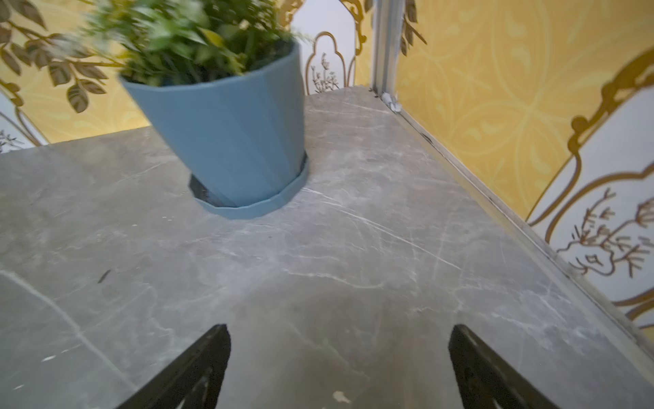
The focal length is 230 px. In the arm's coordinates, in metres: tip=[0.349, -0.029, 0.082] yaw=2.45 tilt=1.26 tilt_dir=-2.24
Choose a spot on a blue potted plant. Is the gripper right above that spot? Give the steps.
Blue potted plant: pixel (230, 135)
Where the gripper would land: (342, 381)
Offset right in the image ≈ -0.078 m
Offset up in the image ≈ 0.124 m
Image right, in the arm's axes = (cos(yaw), sin(yaw)) = (cos(2.45), sin(2.45)) = (-0.770, 0.638)
Image up, in the arm's axes = (-sin(yaw), cos(yaw)) = (-0.638, -0.770)
Move = offset right · image right + offset up · image up = -0.078 · (-0.770, 0.638) + 0.124 · (-0.638, -0.770) = (-0.019, -0.145) m
New position = tip + move = (0.349, -0.029) + (-0.019, -0.145) = (0.330, -0.174) m
Length of the move = √((-0.019)² + (-0.145)²) = 0.146 m
Lined up (within 0.02 m)? 0.146 ≥ 0.02, so no
